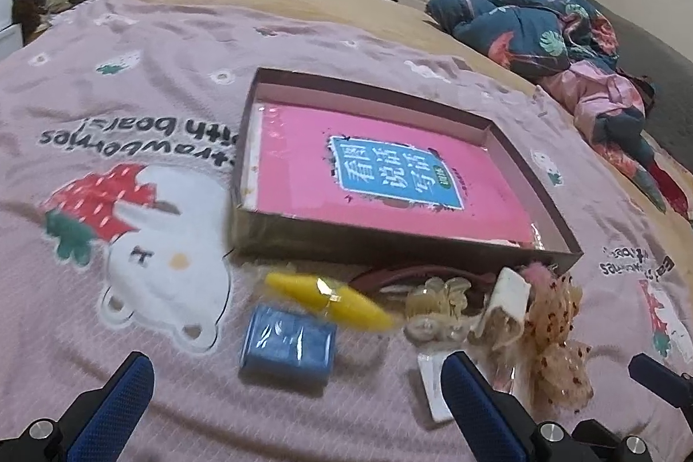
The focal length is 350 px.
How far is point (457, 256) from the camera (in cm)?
22.7
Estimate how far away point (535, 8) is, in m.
0.805
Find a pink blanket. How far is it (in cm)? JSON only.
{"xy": [39, 230], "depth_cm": 19.9}
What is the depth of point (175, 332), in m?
0.176
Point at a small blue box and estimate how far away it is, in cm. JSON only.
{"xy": [284, 344], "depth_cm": 16.5}
